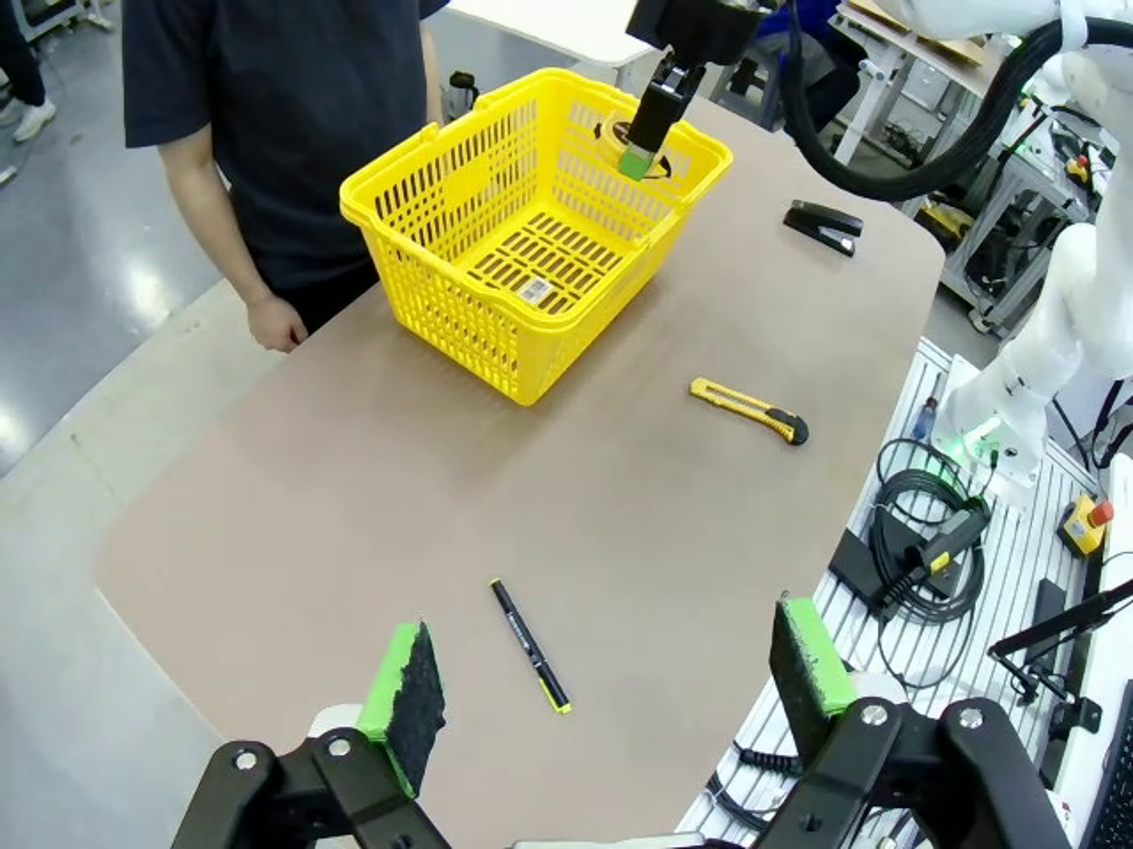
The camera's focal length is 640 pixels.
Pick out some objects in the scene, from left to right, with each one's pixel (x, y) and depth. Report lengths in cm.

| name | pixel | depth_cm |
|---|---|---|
| yellow plastic basket | [507, 236] | 78.1 |
| yellow utility knife | [790, 427] | 69.0 |
| black stapler | [838, 230] | 87.7 |
| white table | [898, 50] | 158.2 |
| white table | [1022, 547] | 83.6 |
| white table | [1034, 167] | 149.7 |

